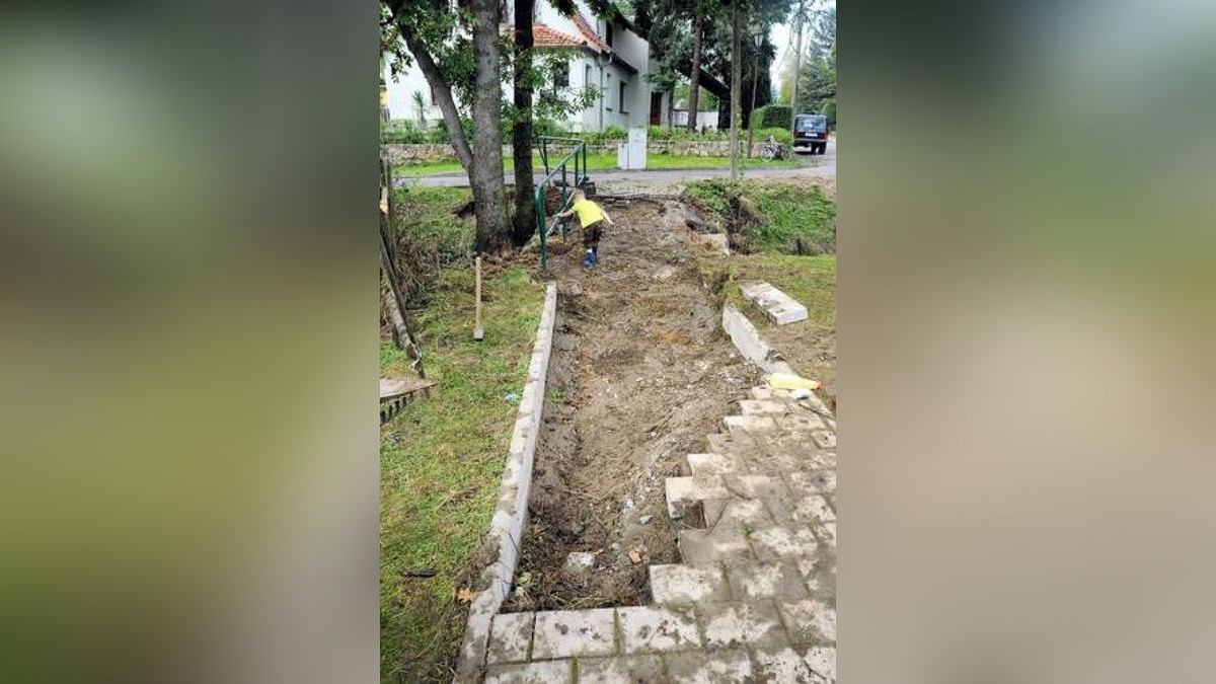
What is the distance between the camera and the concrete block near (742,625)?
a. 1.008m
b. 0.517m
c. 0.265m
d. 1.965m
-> d. 1.965m
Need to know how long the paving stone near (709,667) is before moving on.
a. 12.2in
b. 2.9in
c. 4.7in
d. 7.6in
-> d. 7.6in
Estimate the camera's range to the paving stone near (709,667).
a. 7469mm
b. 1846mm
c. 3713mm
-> b. 1846mm
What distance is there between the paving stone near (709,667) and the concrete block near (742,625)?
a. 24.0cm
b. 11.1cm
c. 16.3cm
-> c. 16.3cm
